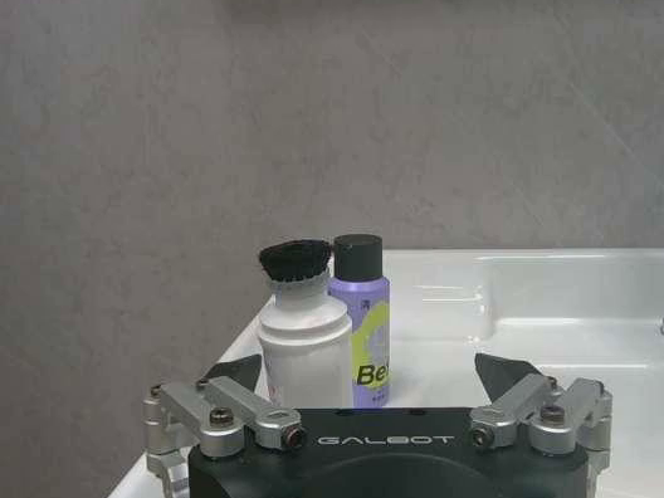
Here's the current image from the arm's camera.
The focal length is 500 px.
<question>Is a black cap in the frame? Yes or no?</question>
<answer>Yes.</answer>
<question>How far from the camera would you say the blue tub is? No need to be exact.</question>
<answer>Not in this picture.</answer>
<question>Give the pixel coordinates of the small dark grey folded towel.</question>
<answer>Not found.</answer>
